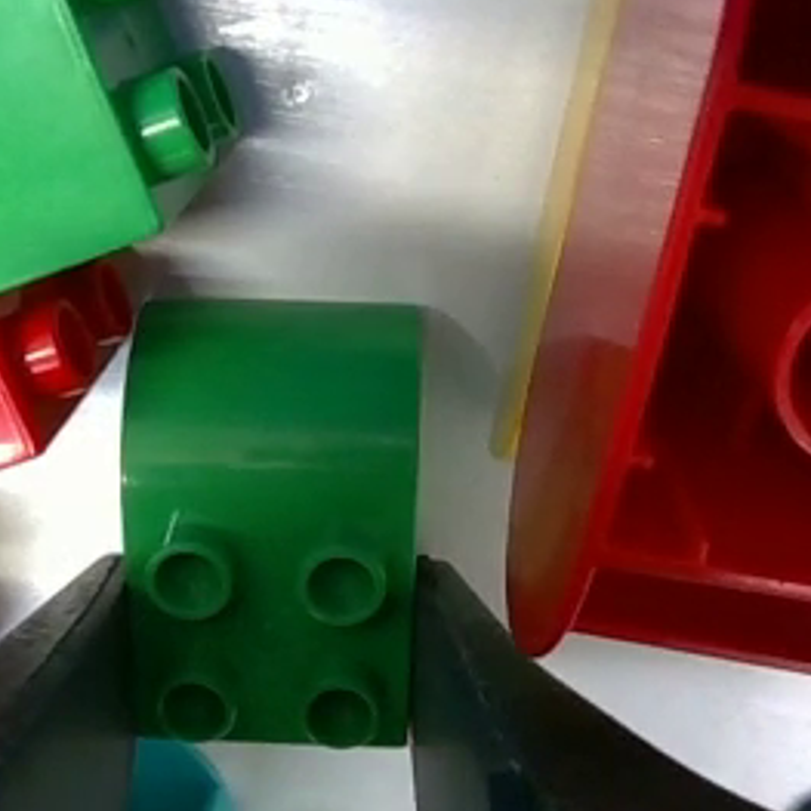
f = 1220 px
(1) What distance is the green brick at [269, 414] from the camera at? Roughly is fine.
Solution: I'd estimate 12 centimetres.
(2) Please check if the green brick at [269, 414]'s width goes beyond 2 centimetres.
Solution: Yes
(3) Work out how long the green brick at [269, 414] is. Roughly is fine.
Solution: Looks like 5 centimetres.
